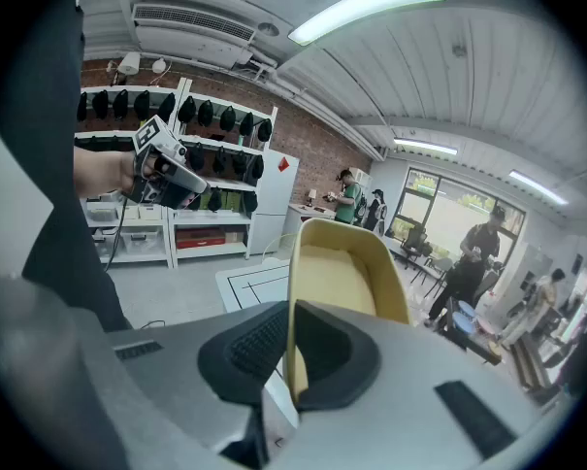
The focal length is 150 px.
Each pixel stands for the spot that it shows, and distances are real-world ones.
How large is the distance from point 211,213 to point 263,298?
4.889 ft

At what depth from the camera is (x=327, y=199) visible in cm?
209.8

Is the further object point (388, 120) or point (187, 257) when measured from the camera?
point (388, 120)

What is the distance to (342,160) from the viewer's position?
319.9 cm

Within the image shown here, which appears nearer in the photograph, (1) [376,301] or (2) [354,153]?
(1) [376,301]

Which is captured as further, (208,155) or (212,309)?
(208,155)

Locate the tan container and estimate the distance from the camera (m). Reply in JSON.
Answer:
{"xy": [345, 275], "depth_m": 0.156}

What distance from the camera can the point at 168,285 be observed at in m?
1.22

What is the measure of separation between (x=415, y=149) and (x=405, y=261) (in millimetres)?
2910

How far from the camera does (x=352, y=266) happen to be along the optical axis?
16.2 centimetres

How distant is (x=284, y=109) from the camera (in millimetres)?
1897

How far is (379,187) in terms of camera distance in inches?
154.77

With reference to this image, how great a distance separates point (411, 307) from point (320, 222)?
2699mm

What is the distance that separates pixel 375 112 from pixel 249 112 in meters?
2.26

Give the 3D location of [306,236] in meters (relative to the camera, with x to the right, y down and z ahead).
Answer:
(0.013, 0.002, 0.150)

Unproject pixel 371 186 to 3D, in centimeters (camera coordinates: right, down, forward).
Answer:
(239.4, -146.2, 407.5)

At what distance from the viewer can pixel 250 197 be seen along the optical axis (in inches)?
64.34

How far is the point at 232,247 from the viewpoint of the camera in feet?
6.32
